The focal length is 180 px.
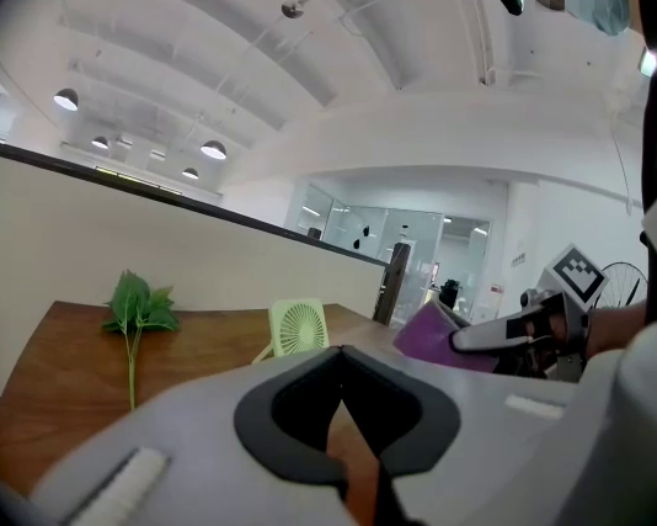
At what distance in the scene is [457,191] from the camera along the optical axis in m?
2.927

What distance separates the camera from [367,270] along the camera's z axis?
1111 millimetres

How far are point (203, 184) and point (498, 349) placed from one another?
6244 millimetres

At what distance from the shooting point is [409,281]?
3.424 metres

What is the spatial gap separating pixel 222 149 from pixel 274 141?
1.334 m

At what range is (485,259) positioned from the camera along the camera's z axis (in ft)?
8.481

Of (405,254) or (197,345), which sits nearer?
(197,345)

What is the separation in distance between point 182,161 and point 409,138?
546.4cm

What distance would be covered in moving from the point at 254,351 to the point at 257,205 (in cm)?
418.5

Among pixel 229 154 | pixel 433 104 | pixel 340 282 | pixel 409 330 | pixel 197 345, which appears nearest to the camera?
pixel 409 330

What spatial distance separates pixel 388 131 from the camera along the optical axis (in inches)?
81.66

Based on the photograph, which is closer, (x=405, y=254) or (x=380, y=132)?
(x=405, y=254)

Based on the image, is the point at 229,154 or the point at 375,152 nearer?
the point at 375,152

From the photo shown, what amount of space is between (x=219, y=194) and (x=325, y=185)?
10.793 feet

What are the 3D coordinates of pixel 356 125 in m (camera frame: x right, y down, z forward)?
(0.399, -2.128, 2.432)

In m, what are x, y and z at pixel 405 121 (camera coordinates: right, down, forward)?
(0.978, -1.852, 1.932)

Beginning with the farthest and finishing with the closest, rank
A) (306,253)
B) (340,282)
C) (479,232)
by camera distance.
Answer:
(479,232) > (340,282) > (306,253)

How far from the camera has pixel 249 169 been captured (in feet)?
13.890

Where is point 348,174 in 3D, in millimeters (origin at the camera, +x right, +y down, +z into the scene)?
(293, -1335, 2607)

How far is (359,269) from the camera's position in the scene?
1043 mm

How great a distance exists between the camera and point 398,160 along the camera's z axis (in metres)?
1.942

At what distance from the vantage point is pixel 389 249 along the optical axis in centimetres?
377.3

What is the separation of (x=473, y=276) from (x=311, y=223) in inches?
139.85
